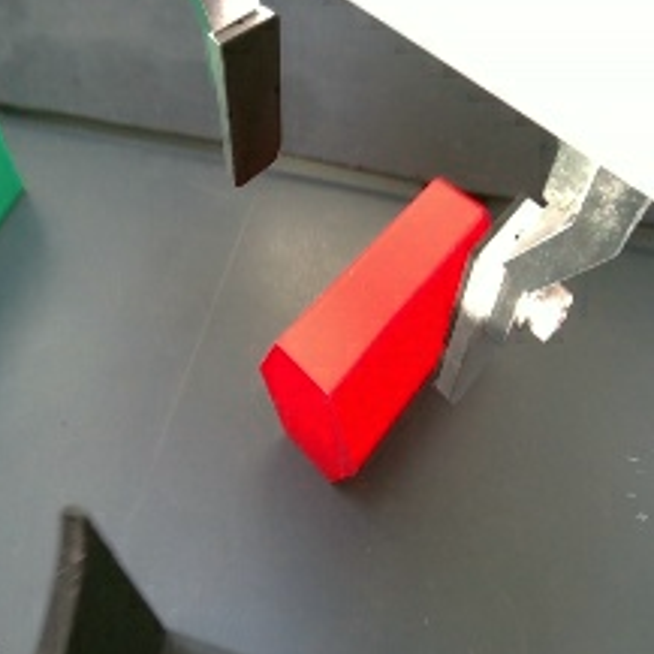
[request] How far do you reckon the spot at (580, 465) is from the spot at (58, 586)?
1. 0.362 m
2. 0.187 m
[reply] 2
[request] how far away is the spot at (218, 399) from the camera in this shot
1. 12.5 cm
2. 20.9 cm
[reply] 2
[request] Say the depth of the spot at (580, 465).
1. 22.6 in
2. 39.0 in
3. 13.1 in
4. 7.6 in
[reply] 4
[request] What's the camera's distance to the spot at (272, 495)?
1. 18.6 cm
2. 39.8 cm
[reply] 1
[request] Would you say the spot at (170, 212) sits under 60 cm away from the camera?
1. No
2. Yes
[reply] 2
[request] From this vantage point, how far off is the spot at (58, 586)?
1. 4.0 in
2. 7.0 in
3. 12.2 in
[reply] 1
